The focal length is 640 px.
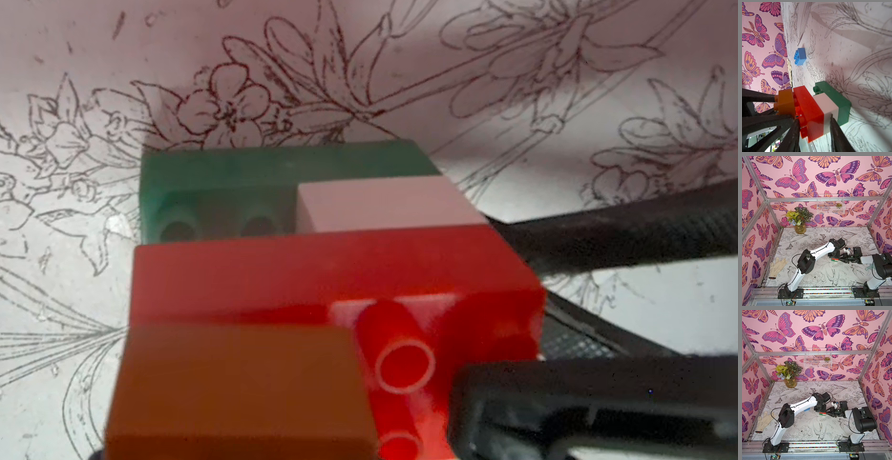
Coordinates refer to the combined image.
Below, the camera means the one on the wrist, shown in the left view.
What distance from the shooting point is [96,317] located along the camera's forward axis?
0.156 m

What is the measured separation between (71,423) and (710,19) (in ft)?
0.601

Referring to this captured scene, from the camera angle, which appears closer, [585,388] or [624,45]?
[585,388]

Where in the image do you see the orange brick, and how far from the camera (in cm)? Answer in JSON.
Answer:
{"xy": [239, 399], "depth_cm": 8.0}

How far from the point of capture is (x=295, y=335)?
9.1 cm

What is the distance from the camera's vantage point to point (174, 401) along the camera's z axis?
7.8 cm

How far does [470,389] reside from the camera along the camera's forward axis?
0.103 m

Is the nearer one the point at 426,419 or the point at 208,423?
the point at 208,423

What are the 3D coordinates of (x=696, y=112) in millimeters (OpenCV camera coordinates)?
(76, -28, 171)

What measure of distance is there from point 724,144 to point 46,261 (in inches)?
6.63

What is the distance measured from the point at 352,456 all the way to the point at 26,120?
0.099 metres

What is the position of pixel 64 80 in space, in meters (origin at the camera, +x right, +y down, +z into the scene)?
(-0.066, -0.030, 0.127)

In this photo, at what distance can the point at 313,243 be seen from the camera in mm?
111

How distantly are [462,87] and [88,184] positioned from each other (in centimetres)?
8.9

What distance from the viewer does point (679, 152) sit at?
17.6 centimetres

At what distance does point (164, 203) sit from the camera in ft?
0.413

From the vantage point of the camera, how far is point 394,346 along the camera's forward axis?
10.1cm

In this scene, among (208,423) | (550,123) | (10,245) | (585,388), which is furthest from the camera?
(550,123)
